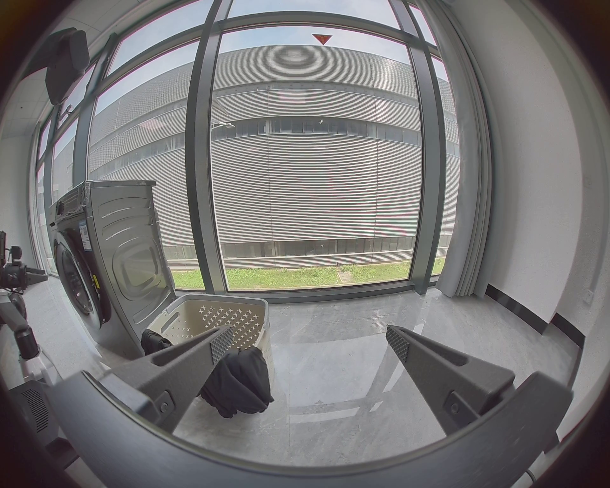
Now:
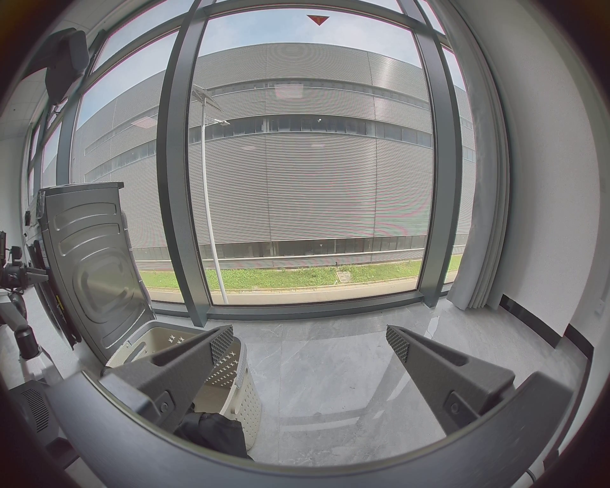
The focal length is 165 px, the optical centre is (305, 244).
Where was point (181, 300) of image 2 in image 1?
[201, 287]
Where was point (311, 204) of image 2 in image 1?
[315, 204]
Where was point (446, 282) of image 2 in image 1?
[434, 274]
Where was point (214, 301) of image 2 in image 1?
[229, 289]
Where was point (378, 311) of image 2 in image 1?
[373, 297]
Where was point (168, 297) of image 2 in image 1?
[185, 286]
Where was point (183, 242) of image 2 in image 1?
[206, 235]
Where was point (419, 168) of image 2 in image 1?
[408, 173]
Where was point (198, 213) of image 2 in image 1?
[219, 211]
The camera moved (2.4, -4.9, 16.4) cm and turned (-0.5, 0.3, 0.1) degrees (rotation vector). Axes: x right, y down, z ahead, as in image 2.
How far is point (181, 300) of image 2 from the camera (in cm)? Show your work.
Same point in image 1: (201, 287)
Lens distortion: too large to triangulate
Estimated depth ≈ 90.1 cm
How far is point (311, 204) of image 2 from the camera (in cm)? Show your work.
Same point in image 1: (315, 204)
Lens distortion: small
Without the rotation = (315, 204) rotated by (0.5, -0.3, -0.1) degrees = (314, 202)
Disparity in x = 314 − 311 = 3 px, too small to triangulate
Estimated depth ≈ 80.1 cm
